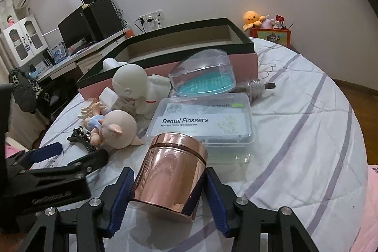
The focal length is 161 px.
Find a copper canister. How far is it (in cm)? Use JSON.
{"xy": [170, 171], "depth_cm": 9.3}
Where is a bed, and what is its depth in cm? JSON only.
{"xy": [300, 114], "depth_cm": 12.7}
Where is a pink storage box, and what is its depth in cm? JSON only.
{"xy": [170, 62], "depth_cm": 18.7}
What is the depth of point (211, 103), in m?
0.14
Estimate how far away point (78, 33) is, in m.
1.29
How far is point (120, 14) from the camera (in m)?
1.22
